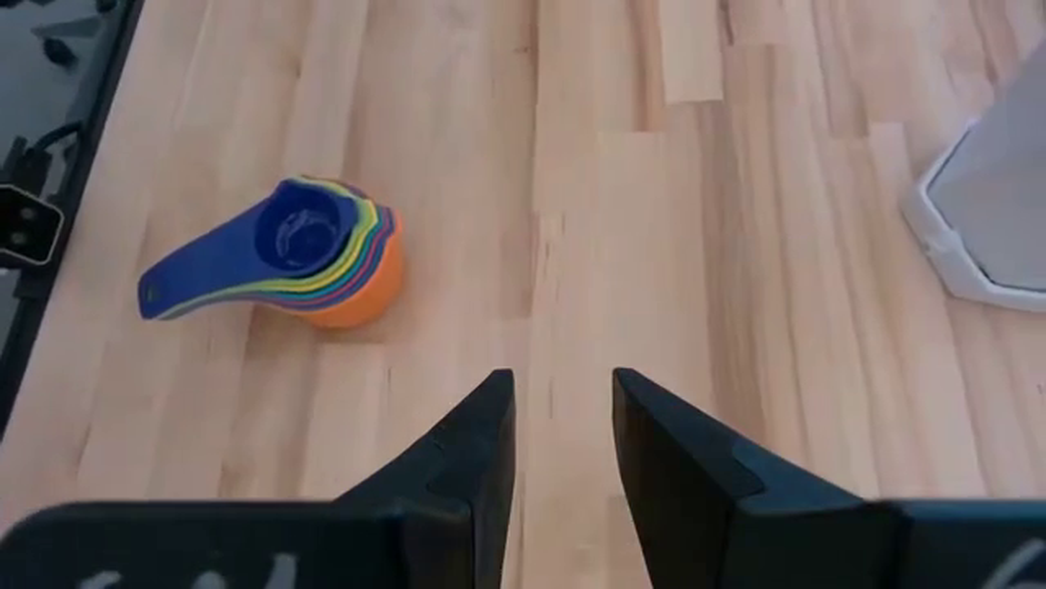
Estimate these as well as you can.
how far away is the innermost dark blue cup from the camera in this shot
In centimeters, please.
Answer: 29.9
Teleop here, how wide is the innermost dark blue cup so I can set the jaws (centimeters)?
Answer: 4.6
